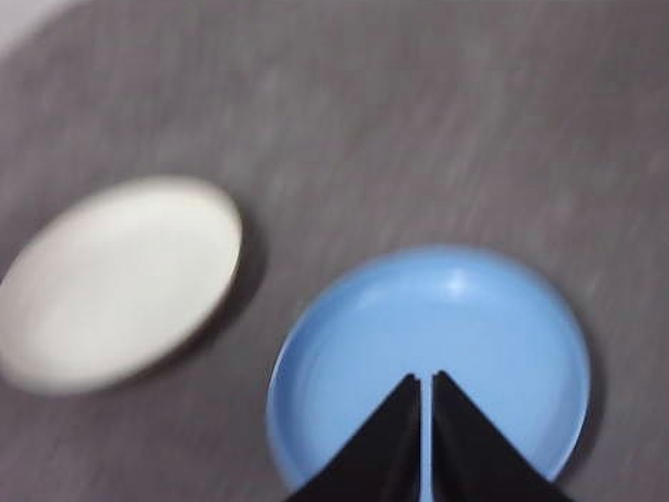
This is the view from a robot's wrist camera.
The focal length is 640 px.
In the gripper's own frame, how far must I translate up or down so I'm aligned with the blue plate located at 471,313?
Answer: down 13.8cm
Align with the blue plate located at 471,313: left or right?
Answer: right
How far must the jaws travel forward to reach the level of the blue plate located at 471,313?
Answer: 29.4cm
